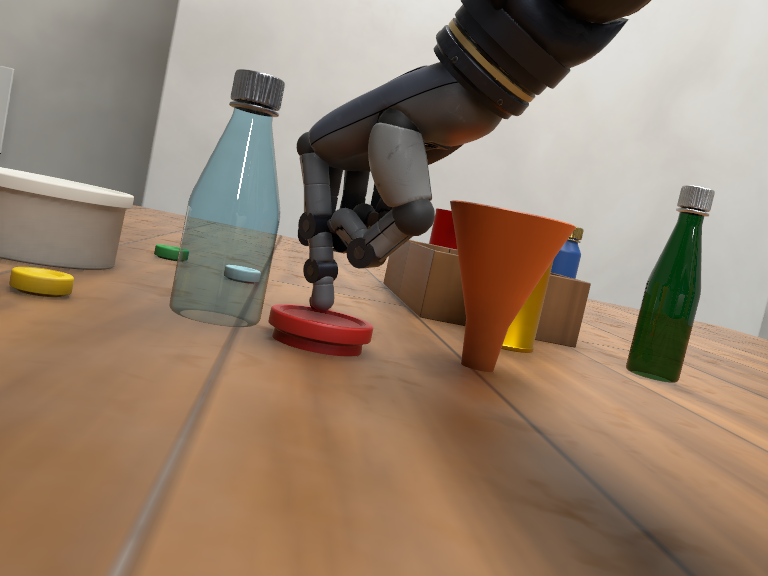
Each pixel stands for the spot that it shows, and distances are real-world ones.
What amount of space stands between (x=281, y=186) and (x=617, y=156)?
0.96m

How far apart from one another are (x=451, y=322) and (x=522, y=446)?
0.34m

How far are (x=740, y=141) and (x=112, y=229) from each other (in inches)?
80.15

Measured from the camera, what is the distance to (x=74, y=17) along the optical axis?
2.37 m

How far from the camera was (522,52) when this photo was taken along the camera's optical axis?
0.33 m

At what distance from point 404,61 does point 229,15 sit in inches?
18.78

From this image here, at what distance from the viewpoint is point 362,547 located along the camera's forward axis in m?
0.16

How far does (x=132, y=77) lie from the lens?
2.41 metres

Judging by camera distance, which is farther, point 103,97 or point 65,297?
point 103,97

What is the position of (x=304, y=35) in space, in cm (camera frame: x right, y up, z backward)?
(-21.2, 67.3, -188.6)

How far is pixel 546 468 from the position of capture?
0.840 ft

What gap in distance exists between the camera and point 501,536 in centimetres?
18.7

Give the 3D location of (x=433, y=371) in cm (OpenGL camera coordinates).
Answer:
(2.7, -4.6, -39.0)

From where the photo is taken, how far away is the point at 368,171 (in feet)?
1.41

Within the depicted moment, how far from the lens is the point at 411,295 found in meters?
0.68

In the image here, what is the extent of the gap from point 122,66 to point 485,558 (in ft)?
8.35

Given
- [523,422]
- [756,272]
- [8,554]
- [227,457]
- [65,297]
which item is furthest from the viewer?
[756,272]

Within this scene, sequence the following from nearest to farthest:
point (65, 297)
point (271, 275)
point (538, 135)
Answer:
1. point (65, 297)
2. point (271, 275)
3. point (538, 135)

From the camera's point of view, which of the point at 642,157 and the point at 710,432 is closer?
the point at 710,432

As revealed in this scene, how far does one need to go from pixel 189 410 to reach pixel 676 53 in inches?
83.32

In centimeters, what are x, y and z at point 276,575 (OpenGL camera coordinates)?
(-2.2, -5.9, -14.4)

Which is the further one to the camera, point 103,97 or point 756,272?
point 103,97

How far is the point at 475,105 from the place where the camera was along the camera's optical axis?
355 millimetres
